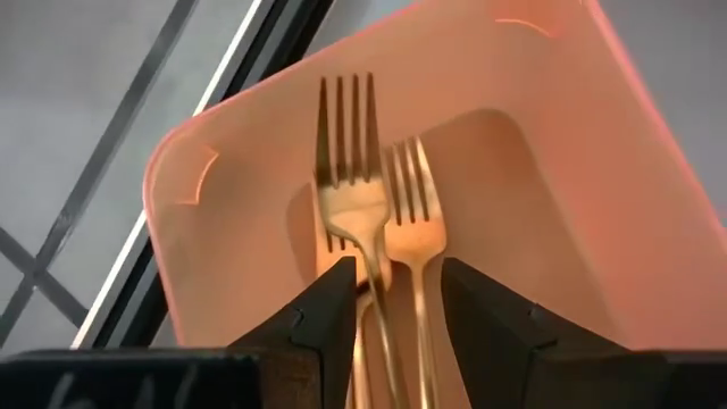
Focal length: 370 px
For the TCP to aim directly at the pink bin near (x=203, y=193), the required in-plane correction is 68 mm left and 16 mm up.
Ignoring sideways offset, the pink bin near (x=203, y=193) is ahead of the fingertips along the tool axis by 26 mm.
